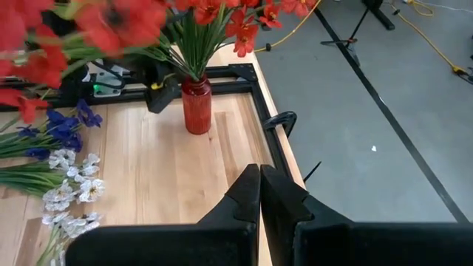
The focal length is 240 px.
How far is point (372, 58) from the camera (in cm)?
219.0
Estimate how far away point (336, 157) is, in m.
1.531
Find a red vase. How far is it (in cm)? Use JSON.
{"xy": [196, 110], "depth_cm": 42.6}
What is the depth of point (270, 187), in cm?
8.2
